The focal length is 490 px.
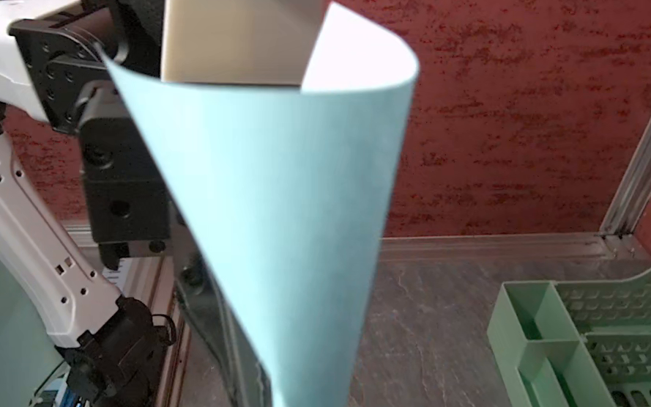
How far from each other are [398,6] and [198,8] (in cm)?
55.5

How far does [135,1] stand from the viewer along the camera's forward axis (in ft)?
0.700

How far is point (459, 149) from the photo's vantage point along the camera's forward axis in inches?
30.47

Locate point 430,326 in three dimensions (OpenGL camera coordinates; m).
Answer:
(0.144, -0.157, -0.676)

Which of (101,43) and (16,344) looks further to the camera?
(16,344)

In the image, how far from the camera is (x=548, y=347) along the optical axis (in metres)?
0.557

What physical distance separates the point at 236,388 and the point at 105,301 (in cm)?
43.9

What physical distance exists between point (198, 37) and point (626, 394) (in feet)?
2.169

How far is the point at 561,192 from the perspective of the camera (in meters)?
0.836

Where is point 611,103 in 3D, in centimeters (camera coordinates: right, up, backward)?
(42.4, 13.9, -74.1)

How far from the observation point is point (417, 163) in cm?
78.4

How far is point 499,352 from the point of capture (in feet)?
2.062

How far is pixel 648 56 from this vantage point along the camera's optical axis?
27.67 inches

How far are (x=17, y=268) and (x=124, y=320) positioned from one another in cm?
11.9

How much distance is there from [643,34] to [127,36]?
710 millimetres

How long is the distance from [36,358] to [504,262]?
67.4 centimetres

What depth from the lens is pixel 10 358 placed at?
0.619m

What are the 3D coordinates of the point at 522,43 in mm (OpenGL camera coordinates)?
(268, 203, -679)

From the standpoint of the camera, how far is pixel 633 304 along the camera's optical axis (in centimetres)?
63.5

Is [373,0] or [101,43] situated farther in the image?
[373,0]
